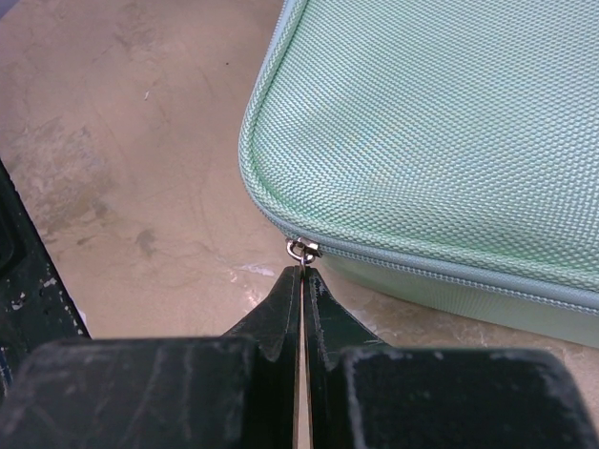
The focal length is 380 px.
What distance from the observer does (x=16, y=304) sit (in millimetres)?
282

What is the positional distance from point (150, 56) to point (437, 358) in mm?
372

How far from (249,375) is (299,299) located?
2.77 inches

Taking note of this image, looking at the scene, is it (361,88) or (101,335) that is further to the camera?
(101,335)

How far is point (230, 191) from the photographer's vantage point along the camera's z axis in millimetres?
258

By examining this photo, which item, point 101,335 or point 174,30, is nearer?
point 101,335

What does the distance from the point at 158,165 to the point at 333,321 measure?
240 mm

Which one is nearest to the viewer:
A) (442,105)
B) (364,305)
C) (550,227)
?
(550,227)

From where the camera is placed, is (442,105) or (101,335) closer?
(442,105)

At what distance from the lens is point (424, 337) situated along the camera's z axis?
18.8 centimetres

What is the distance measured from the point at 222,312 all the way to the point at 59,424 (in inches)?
8.08

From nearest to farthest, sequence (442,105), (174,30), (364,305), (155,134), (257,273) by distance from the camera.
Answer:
(442,105) < (364,305) < (257,273) < (155,134) < (174,30)

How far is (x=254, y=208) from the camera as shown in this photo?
24.7cm

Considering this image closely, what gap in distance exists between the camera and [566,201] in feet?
0.345

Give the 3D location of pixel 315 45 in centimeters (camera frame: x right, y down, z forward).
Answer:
(0.6, -7.1, 14.8)

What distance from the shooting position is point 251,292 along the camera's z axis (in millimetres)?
228

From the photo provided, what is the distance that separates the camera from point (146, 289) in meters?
0.254

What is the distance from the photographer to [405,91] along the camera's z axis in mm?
131

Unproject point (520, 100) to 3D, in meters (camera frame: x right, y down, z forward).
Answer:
(0.072, -0.041, 0.121)

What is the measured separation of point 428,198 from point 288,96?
0.064m

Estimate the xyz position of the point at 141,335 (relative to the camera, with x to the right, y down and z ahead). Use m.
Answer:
(-0.103, 0.072, 0.243)

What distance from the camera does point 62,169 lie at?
32.4 cm

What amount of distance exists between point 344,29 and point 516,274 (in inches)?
4.38
